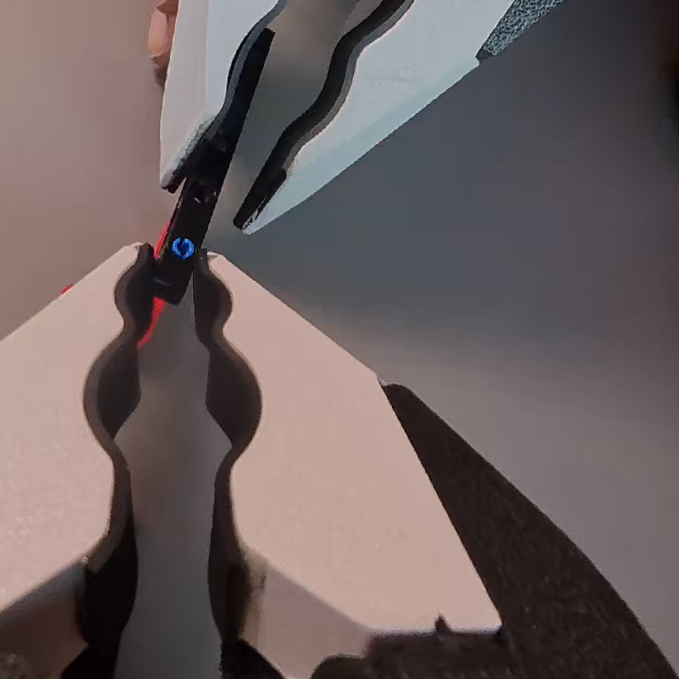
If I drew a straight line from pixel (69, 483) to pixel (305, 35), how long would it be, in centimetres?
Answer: I get 19 cm.
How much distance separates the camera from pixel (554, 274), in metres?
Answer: It's about 0.25 m away.
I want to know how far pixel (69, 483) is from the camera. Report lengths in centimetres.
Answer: 7 cm from the camera.
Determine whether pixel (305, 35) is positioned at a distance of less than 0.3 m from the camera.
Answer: yes
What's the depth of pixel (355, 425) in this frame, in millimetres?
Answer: The depth is 92 mm.
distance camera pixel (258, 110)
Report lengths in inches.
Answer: 8 in, roughly.
